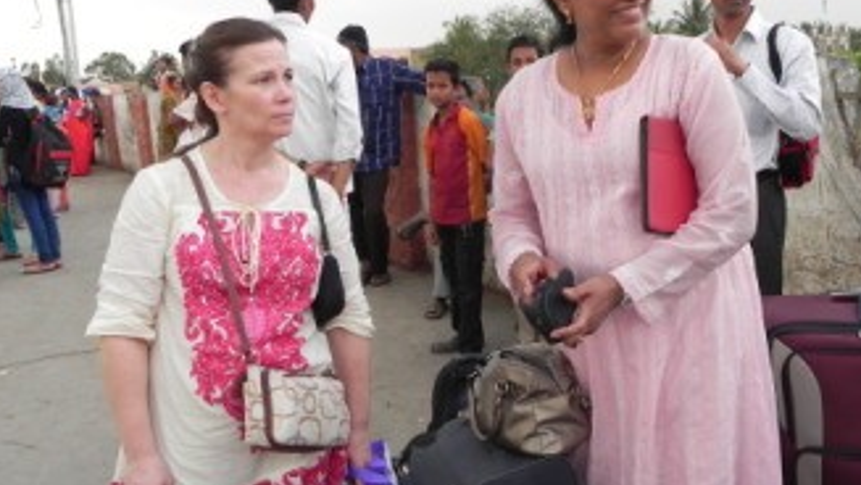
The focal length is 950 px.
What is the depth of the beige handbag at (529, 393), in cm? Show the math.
Endpoints: (468, 401), (589, 401)
Actual size ≈ 28.4 cm
Size in the image = 589 − 468 = 121 px
Distance from the camera = focal length × actual size ÷ size in the image = 950 × 28.4 ÷ 121 = 223.0 cm
